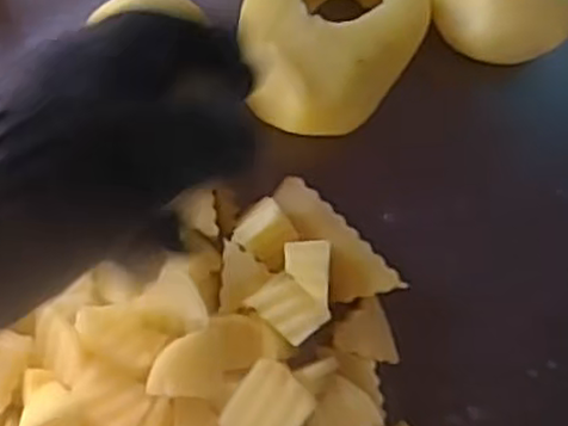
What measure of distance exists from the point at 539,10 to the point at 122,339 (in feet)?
0.757

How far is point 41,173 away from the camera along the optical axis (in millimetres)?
184

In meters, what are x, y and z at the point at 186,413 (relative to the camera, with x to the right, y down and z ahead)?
(-0.041, 0.082, 0.334)

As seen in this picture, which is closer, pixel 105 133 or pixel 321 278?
pixel 105 133

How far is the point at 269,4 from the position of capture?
34.4 centimetres

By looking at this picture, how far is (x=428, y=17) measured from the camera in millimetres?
364

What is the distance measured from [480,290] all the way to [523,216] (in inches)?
1.59

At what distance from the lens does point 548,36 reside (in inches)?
14.68

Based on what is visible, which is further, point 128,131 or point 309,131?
point 309,131

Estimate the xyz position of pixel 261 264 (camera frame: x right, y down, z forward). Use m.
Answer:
(-0.011, 0.022, 0.359)

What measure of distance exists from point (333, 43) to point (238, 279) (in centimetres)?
11.1

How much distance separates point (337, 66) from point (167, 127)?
0.494 ft

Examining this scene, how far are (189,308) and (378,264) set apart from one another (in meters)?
0.089

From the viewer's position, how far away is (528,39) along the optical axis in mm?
370

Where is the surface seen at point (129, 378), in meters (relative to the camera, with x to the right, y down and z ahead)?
(-0.065, 0.069, 0.336)

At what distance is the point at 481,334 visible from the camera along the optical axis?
0.389 meters

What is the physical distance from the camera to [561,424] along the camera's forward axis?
38.3cm

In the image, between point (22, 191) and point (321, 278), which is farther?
point (321, 278)

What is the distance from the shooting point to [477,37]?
0.366 m

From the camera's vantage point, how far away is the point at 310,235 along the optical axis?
0.361 meters

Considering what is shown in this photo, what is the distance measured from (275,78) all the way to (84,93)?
162 mm
